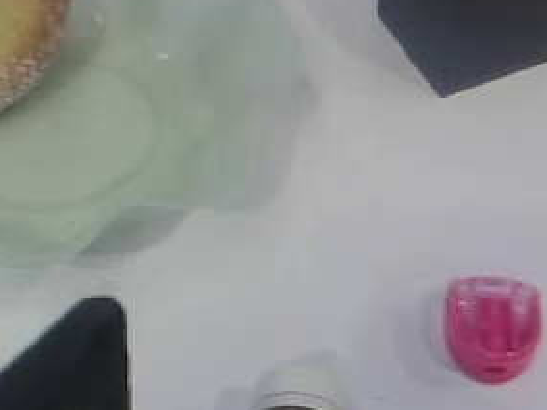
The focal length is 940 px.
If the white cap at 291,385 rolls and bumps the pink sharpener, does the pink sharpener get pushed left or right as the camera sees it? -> right
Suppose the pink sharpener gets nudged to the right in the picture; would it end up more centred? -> no
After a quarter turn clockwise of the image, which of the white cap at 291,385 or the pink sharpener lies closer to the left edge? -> the white cap
